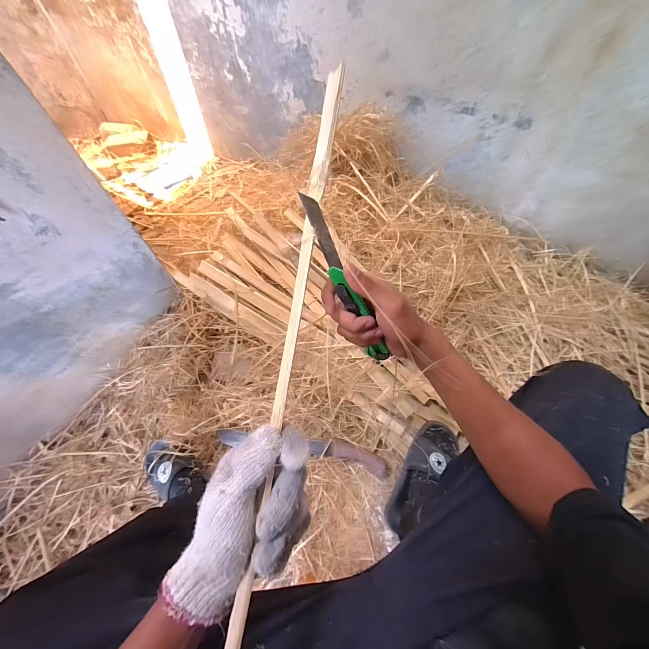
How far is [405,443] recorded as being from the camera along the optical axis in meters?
0.738

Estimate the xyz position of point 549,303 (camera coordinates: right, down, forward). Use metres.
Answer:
(0.619, -0.056, 0.833)

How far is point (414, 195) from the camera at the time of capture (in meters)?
0.943

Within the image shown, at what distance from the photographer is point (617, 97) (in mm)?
652

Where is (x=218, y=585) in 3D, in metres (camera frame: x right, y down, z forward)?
(-0.077, 0.189, 0.220)

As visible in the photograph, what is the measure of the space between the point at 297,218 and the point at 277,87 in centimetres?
52.6

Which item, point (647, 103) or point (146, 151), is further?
point (146, 151)

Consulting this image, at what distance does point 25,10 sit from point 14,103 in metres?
1.591

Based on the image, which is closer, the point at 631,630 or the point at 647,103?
the point at 631,630

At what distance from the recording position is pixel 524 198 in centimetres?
89.3

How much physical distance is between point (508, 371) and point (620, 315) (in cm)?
36.4

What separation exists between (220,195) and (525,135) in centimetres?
112.6

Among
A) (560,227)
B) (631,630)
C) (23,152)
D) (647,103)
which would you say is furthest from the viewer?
(560,227)

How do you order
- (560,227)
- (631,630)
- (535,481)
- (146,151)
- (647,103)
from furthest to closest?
(146,151), (560,227), (647,103), (535,481), (631,630)

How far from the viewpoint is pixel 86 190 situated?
60.4cm

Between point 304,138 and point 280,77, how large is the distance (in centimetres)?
23.7

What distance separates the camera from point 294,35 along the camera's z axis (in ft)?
2.949

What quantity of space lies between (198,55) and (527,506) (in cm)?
158.0

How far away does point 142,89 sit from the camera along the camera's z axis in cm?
145.3

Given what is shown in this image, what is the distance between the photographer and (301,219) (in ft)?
3.007

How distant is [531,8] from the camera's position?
0.623 meters

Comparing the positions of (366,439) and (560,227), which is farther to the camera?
(560,227)

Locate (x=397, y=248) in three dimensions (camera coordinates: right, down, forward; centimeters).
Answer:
(21.0, -21.9, 87.6)
